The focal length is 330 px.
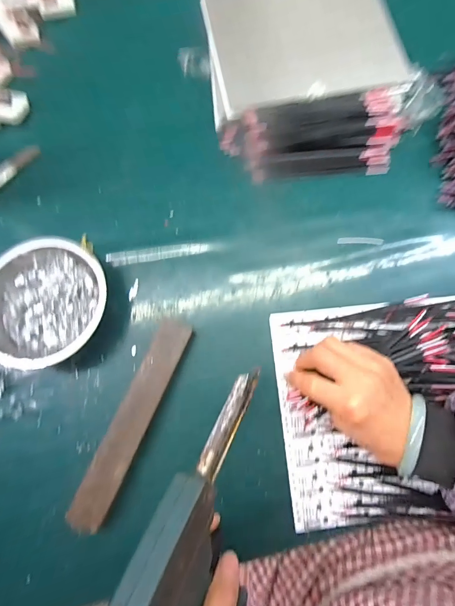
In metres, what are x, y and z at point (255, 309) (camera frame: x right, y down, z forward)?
(0.034, 0.005, 0.373)

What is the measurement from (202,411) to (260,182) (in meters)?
0.273

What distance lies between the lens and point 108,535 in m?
0.340

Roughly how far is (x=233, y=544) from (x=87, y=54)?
62.0 cm

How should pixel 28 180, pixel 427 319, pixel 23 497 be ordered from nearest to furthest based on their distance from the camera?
pixel 427 319 < pixel 23 497 < pixel 28 180

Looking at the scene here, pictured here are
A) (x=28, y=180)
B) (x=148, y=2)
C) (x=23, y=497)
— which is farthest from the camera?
(x=148, y=2)

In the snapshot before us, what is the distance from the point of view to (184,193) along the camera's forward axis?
16.08 inches

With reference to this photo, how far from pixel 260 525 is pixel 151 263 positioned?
288 millimetres

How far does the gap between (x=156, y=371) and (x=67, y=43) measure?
471 mm

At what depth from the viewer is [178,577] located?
0.227m

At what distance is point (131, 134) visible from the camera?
1.452 feet

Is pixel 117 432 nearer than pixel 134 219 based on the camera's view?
Yes

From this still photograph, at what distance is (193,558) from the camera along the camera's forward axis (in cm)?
23.7

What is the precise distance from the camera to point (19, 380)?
375 millimetres

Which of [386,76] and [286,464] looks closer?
[286,464]

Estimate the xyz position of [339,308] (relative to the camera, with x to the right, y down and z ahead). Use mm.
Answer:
(129, 4, 371)

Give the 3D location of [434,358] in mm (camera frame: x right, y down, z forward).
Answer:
(215, 56, 331)

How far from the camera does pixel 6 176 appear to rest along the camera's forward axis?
1.373ft

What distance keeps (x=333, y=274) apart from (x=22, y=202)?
387 millimetres

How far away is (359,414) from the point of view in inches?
10.40

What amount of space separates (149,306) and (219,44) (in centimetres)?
34.9

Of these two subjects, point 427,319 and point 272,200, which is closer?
point 427,319

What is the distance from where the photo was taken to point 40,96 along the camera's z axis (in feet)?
1.422
